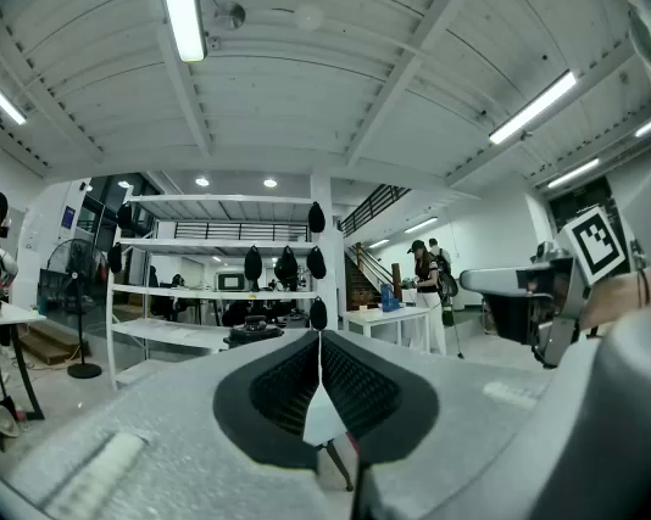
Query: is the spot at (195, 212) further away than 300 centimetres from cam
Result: no
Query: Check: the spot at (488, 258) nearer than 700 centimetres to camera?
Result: yes
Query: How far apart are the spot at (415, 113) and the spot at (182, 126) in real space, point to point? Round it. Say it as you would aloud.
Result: two hundred seventy-nine centimetres
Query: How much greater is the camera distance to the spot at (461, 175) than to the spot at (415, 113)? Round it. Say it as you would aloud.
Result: one hundred centimetres
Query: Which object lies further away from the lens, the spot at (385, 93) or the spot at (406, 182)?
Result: the spot at (406, 182)
